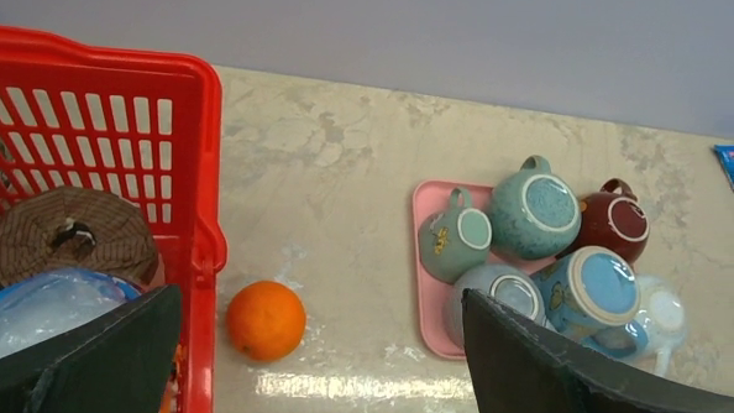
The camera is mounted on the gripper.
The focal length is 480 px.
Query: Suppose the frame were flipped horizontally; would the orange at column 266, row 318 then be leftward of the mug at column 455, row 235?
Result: No.
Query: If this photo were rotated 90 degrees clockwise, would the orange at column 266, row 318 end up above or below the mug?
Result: Above.
